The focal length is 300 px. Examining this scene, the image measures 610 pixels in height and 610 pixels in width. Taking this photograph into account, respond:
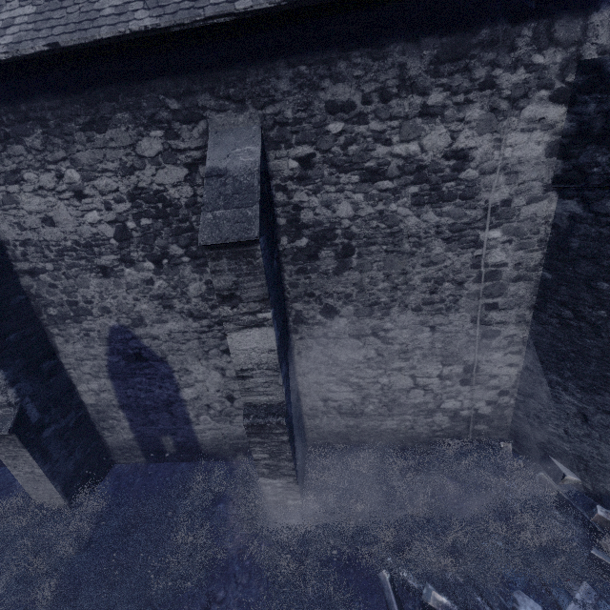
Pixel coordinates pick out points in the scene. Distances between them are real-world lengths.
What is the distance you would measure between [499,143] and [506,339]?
288 cm

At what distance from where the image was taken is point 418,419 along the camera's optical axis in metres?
5.64

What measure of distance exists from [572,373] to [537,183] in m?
2.75

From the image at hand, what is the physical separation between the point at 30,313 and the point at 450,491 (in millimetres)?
7690

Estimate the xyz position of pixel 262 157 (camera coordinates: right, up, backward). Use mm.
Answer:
(-520, 1807, -3742)

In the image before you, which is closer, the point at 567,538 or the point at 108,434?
the point at 567,538

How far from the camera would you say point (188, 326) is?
512 cm

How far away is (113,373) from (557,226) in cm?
743

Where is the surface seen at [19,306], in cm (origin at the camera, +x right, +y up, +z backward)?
(-464, -2, -496)

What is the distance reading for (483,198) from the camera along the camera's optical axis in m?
4.02

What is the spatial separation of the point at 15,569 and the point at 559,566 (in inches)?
307

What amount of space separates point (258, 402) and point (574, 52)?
18.3ft

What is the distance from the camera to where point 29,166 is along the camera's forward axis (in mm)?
4215

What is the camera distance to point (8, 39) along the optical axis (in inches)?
131

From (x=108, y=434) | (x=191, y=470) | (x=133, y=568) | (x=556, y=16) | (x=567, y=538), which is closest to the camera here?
(x=556, y=16)

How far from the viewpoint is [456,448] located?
5.68 m

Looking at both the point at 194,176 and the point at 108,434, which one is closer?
the point at 194,176

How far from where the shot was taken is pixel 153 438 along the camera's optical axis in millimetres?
6297

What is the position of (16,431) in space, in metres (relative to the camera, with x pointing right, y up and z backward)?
(-4.53, -1.98, -4.79)

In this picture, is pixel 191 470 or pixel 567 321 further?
pixel 191 470

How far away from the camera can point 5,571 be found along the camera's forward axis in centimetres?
479

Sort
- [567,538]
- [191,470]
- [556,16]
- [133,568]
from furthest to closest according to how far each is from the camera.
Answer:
[191,470]
[133,568]
[567,538]
[556,16]

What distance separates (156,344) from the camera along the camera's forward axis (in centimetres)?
532
